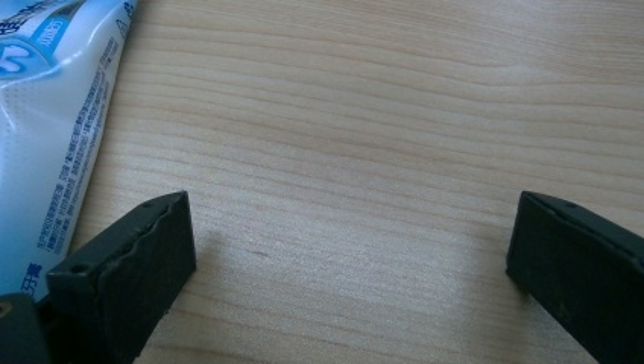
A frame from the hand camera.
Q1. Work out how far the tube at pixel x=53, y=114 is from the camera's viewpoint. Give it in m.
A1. 0.099

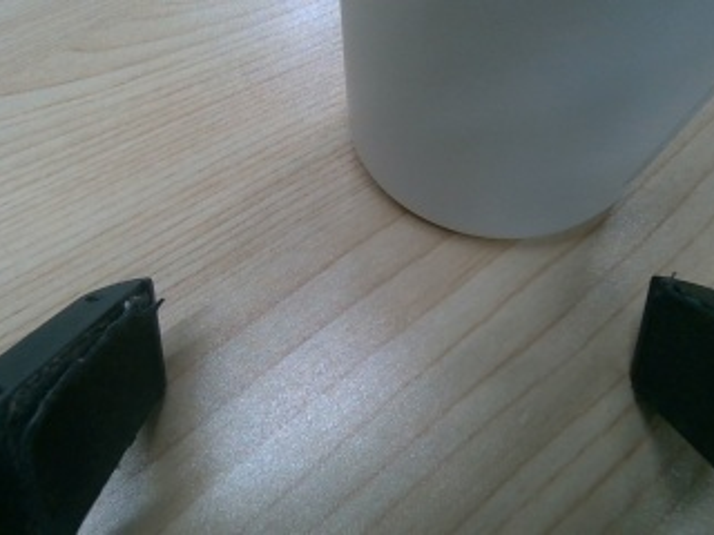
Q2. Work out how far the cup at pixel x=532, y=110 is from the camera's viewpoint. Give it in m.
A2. 0.078

